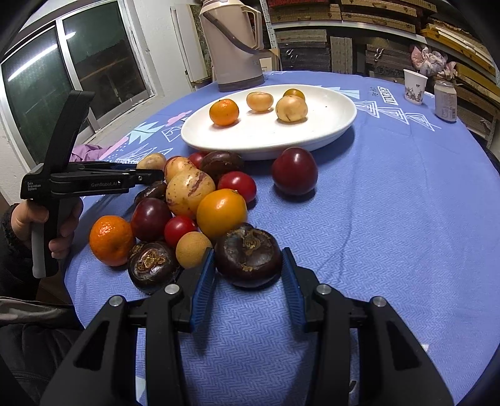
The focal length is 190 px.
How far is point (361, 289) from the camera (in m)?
0.098
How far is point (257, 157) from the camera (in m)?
0.185
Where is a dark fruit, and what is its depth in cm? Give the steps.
Pixel: (247, 253)
Edge pixels: (222, 274), (275, 238)
Apparent size = sqrt((275 - 222)**2 + (274 - 238)**2) = 64 px
True size ~ 3.9 cm
Depth = focal length * true size / apparent size = 190 * 3.9 / 64 = 11.6 cm
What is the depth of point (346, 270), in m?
0.110
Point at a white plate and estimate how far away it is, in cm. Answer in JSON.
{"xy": [259, 136], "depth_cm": 24.5}
